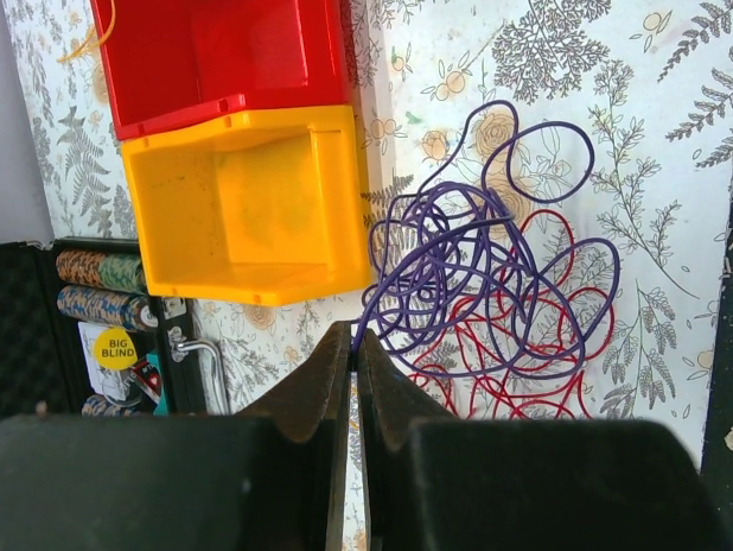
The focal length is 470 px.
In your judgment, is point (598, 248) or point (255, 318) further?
point (255, 318)

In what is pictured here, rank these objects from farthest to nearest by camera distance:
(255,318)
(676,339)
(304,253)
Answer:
(255,318), (304,253), (676,339)

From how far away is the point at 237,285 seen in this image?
1.063ft

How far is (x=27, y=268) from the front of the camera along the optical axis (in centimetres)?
53.8

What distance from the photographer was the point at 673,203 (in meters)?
0.239

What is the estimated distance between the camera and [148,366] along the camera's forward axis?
1.669 feet

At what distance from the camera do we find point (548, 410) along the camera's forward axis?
29.9cm

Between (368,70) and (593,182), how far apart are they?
0.525ft

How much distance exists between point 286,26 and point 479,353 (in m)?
0.269

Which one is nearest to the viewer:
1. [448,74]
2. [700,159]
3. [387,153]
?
[700,159]

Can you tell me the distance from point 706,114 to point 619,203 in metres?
0.054

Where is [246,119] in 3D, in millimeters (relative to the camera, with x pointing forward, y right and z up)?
(273, -71, 92)

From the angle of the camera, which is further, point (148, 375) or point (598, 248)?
point (148, 375)

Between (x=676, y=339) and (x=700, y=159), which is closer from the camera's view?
(x=700, y=159)

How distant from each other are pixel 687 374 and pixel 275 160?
30.9cm

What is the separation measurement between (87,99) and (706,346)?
586 mm

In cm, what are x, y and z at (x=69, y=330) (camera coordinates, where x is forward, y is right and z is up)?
(56.2, -36.7, -6.8)

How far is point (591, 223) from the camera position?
262mm

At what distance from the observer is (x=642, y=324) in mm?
260

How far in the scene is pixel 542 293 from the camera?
0.284 meters

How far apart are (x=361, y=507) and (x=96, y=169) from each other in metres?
0.452

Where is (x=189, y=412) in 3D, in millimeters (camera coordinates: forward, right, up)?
(480, -186, -143)

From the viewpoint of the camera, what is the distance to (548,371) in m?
0.294
